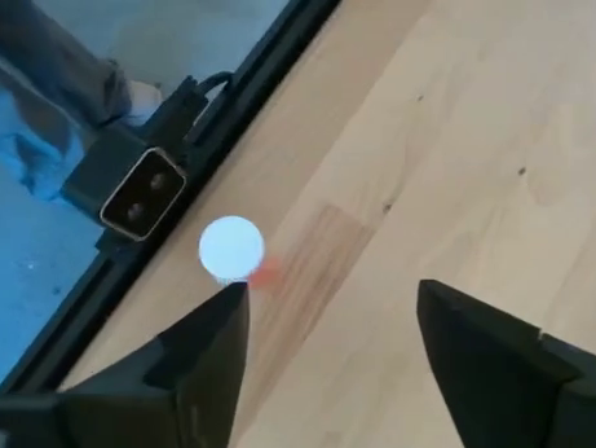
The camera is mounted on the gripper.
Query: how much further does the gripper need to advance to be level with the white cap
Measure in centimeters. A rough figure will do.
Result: 6
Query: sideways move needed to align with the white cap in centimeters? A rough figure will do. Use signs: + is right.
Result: -4
